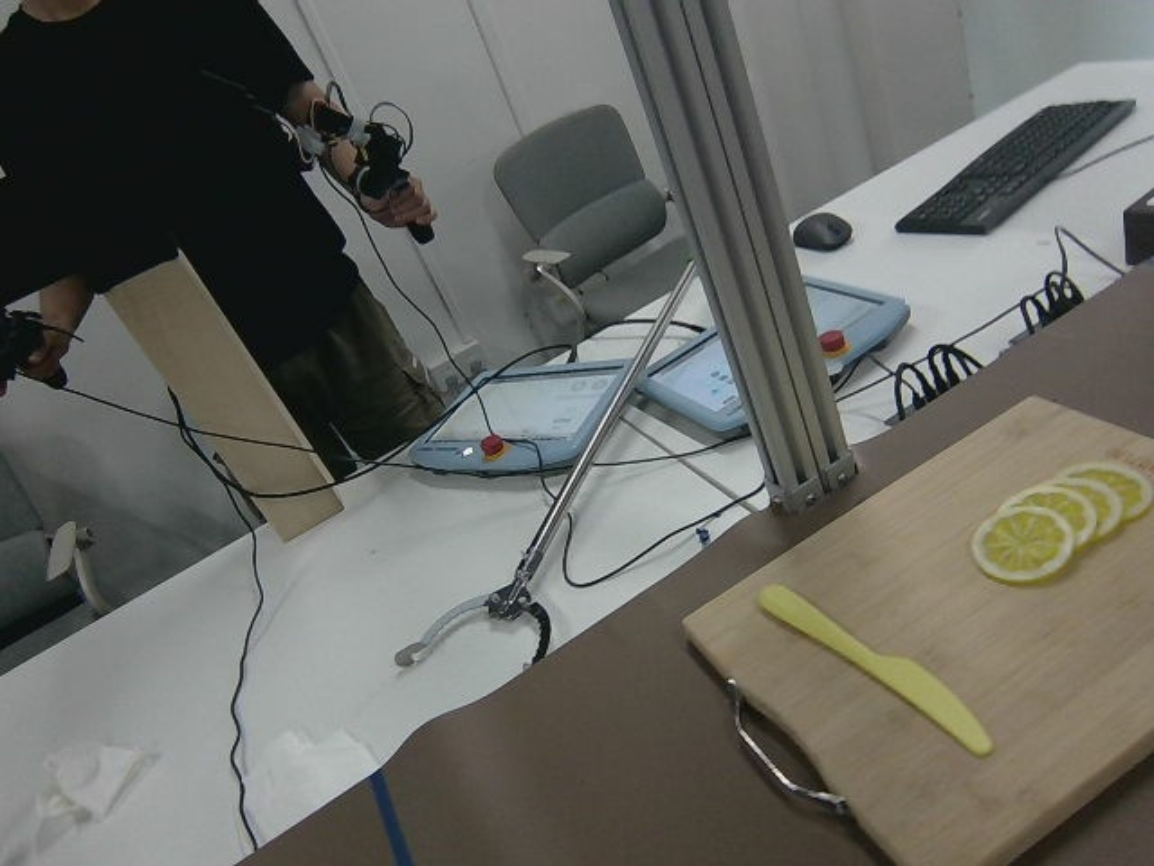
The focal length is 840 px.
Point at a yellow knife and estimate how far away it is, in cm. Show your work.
Pixel: (895, 672)
Edge pixels: (768, 587), (988, 738)
Apparent span = √((988 − 768)² + (738 − 587)²) = 267 px
True span ≈ 16.3 cm
Distance = focal length × true span ÷ apparent span = 840 × 16.3 ÷ 267 = 51.3 cm
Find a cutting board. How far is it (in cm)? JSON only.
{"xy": [1052, 663], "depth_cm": 45.4}
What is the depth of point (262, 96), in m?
1.354
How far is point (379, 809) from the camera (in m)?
0.568
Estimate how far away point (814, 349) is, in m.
0.597
